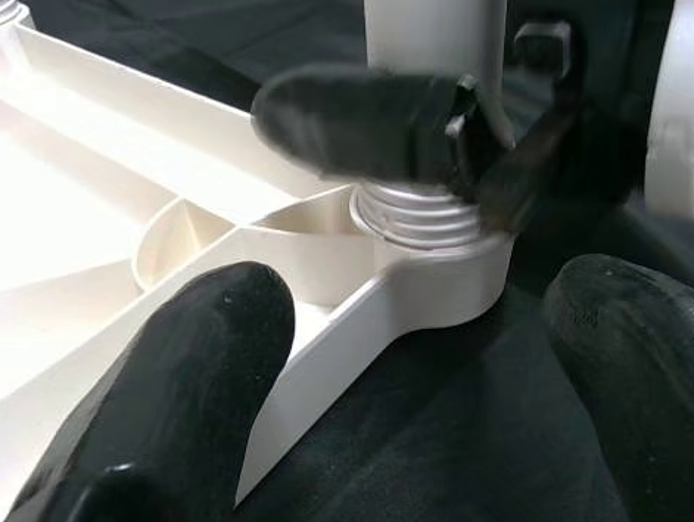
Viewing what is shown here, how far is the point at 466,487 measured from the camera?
0.15 meters

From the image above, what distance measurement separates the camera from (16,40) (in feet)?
0.95

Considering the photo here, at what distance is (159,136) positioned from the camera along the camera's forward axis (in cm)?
23.6

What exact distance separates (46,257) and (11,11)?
0.17 meters

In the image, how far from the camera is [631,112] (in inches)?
4.62

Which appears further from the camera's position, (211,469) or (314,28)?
(314,28)

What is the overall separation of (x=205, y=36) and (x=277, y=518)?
11.11 inches

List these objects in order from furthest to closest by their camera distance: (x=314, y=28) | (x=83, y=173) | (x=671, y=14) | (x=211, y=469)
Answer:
(x=314, y=28) > (x=83, y=173) > (x=671, y=14) > (x=211, y=469)

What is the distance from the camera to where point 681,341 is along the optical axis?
0.07m

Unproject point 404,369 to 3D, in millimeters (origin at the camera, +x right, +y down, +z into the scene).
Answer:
(17, 32, 178)

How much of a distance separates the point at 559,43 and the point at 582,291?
59 millimetres

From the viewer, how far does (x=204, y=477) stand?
0.216 feet

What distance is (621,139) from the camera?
0.398 ft

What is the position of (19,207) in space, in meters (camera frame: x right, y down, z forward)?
(-0.128, -0.021, 0.238)

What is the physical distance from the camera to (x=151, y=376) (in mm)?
67

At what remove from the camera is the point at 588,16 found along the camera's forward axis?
0.12 metres

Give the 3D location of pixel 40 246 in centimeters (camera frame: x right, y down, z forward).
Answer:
(-11.0, -0.5, 21.8)

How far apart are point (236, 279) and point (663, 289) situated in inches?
2.29

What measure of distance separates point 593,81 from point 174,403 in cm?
10.2

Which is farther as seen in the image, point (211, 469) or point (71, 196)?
point (71, 196)

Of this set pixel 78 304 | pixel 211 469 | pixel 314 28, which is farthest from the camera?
pixel 314 28

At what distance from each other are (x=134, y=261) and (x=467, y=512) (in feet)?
0.36

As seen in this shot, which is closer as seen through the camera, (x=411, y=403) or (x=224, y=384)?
(x=224, y=384)
